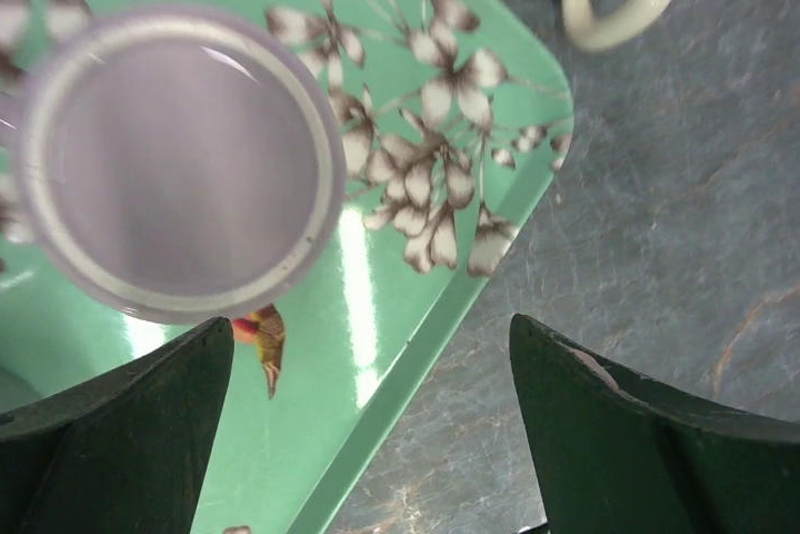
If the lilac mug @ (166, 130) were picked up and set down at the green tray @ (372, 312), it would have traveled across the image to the right.
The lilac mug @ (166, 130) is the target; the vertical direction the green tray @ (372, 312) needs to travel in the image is up.
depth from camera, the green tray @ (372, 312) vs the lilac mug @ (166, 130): farther
